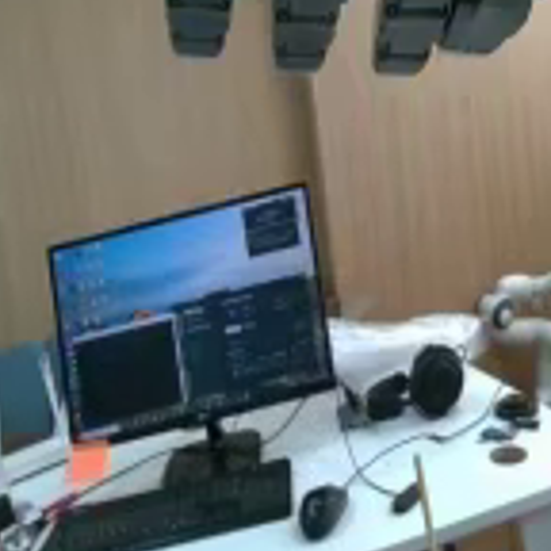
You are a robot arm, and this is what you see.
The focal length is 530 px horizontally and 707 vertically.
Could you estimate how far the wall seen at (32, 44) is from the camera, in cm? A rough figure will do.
Estimated at 261 cm.
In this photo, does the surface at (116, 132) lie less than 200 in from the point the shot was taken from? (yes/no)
yes
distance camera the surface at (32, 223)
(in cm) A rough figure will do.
The camera is 263 cm from the surface at (32, 223).
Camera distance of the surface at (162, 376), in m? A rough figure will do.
1.05 m, roughly.
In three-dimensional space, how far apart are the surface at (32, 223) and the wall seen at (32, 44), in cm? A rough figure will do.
approx 67 cm
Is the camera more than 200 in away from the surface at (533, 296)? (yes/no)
no
